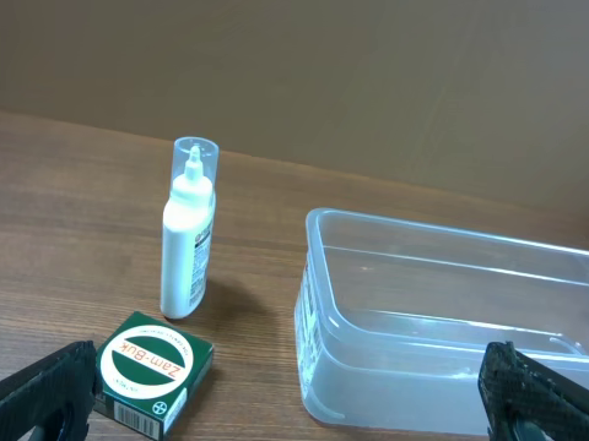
Seen from the camera, the spot at (12,141) lies further off than the spot at (323,300) by about 26.1 centimeters.
The spot at (547,140) and the spot at (512,123) are 7.3 centimeters apart.
From the lens, the spot at (568,297) is about 37.0 centimeters away.
